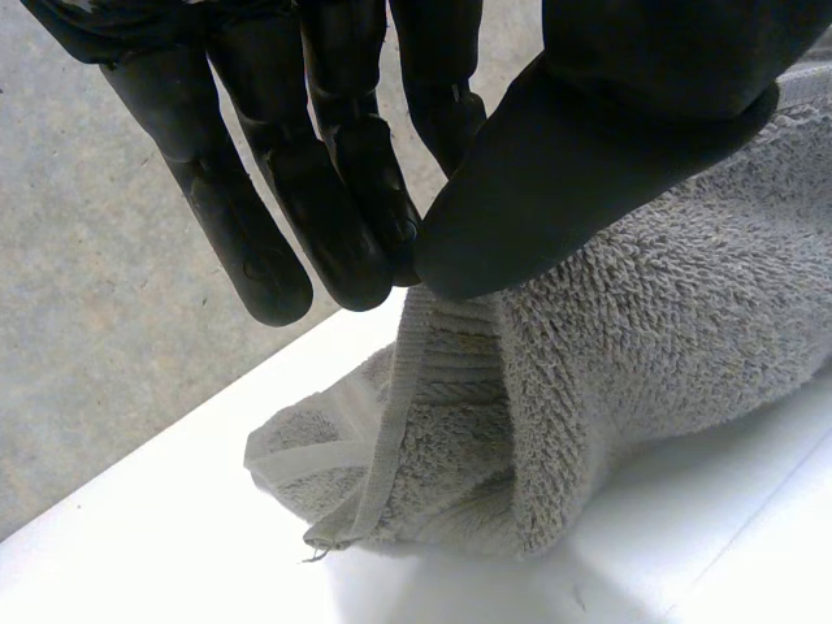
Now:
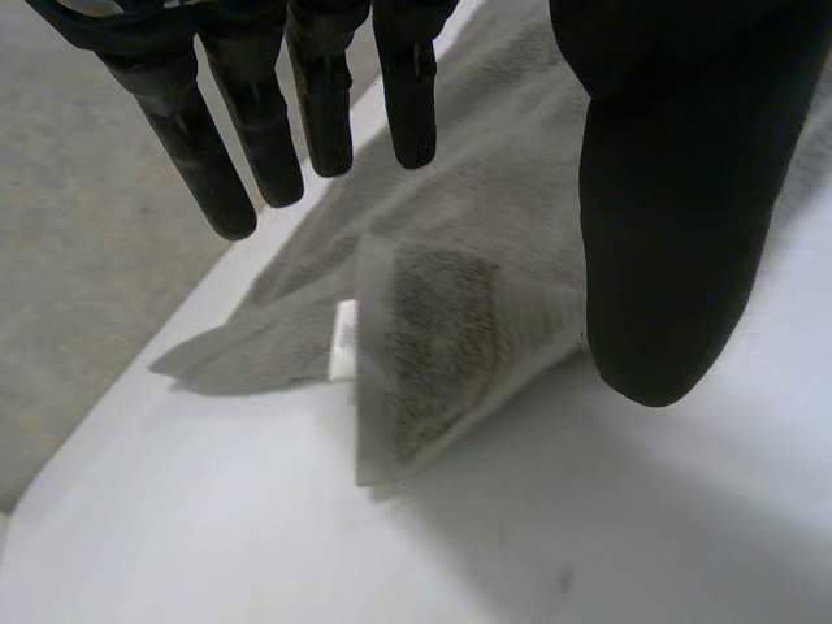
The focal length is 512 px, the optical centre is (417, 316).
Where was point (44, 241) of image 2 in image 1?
[103, 309]
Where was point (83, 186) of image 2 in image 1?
[156, 267]
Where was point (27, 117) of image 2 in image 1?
[130, 198]
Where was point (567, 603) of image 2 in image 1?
out of view
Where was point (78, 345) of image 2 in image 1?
[97, 415]
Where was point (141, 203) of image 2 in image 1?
[203, 294]
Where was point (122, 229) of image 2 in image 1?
[178, 314]
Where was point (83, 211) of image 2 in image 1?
[148, 289]
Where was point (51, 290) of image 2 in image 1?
[91, 356]
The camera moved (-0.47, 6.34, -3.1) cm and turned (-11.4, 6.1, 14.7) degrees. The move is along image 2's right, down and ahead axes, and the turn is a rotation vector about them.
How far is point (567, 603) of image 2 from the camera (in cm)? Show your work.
In image 1: out of view, so can't triangulate
Depth by eye ≈ 13.3 cm
